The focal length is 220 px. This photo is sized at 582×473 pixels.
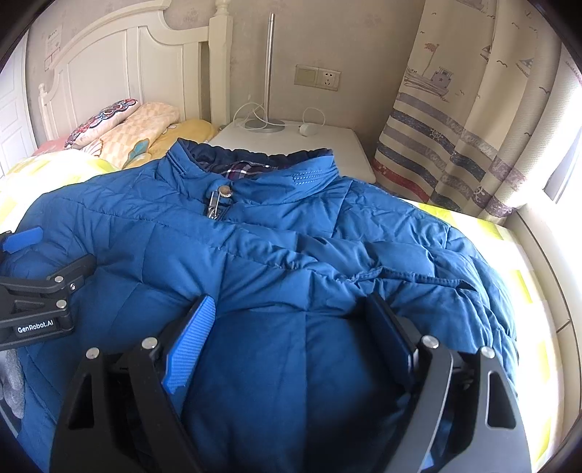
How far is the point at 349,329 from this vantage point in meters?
0.100

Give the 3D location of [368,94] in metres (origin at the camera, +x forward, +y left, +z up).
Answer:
(0.711, -0.307, 0.569)

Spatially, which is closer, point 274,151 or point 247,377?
point 247,377

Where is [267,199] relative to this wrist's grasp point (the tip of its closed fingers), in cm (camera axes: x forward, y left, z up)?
(4.1, 1.8, 6.7)

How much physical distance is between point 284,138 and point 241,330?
2.266 feet

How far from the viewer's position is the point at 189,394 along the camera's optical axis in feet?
0.232

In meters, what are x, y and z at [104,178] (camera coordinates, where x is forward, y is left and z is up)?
(0.180, 0.207, 0.067)

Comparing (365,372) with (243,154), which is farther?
(243,154)

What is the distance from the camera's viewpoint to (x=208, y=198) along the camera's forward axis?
0.172m

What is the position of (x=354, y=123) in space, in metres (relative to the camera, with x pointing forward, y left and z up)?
(0.806, -0.261, 0.469)

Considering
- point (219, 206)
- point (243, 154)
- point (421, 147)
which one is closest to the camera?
point (219, 206)

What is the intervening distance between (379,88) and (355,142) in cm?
27.5

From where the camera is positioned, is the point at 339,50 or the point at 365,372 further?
the point at 339,50

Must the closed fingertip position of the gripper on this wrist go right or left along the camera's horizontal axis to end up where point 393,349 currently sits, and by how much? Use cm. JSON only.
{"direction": "right", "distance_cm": 4.1}

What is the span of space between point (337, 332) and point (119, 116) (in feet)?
3.086

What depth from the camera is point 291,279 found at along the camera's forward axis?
0.358 feet

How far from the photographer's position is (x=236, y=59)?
637 millimetres

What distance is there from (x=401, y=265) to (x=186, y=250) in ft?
0.416

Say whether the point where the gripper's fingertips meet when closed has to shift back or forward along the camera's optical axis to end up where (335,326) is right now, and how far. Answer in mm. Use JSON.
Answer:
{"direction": "back", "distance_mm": 28}

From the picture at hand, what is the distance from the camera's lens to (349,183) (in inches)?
8.16

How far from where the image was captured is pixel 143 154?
0.602 metres

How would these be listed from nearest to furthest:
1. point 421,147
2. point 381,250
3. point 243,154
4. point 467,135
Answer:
point 381,250
point 243,154
point 467,135
point 421,147

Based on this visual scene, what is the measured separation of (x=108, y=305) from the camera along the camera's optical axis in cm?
8.6

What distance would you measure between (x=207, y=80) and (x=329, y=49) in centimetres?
48.5

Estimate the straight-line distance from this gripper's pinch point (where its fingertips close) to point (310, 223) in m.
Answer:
0.056

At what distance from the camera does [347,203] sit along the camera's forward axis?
18.0cm

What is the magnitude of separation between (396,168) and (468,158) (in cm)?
24.9
